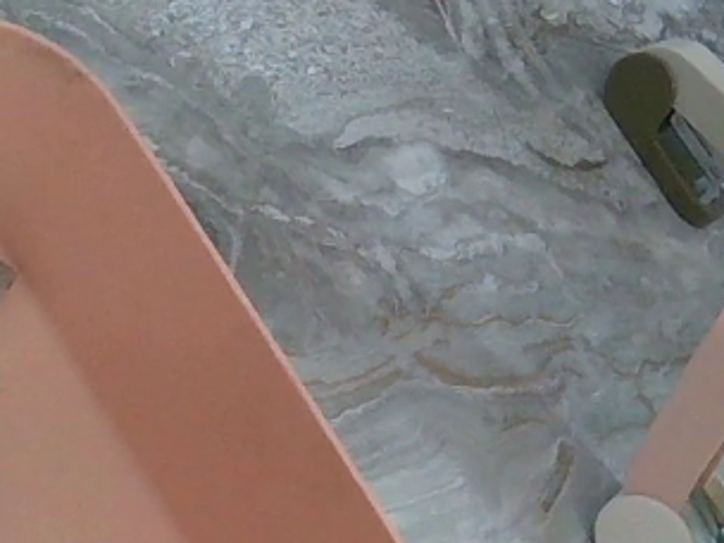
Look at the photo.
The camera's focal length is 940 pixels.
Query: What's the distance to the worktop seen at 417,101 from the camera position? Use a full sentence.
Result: The distance between the lens and the worktop seen at 417,101 is 28.1 cm.
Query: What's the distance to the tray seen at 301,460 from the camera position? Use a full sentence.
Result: The distance between the lens and the tray seen at 301,460 is 14.7 cm.
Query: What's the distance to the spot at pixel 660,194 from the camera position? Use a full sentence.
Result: The distance between the lens and the spot at pixel 660,194 is 34.2 cm.
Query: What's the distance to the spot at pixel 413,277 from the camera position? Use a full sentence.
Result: The distance between the lens and the spot at pixel 413,277 is 24.3 cm.
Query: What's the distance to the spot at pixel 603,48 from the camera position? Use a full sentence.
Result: The distance between the lens and the spot at pixel 603,48 is 36.9 cm.
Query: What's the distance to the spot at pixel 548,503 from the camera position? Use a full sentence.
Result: The distance between the lens and the spot at pixel 548,503 is 23.0 cm.
